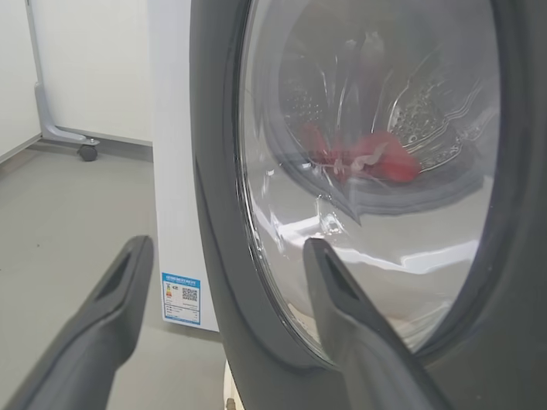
Between point (165, 108) and point (102, 251), the one that comes first in depth is point (165, 108).
Point (63, 295) lies at a distance from point (90, 189) of about 39 cm.
Weighing point (90, 189) against point (77, 297) for camera distance, the nearer is point (77, 297).
The distance between the camera and point (63, 295) comes out to 67 cm.
Measured point to point, point (97, 52) and point (102, 251) are 56 cm apart.
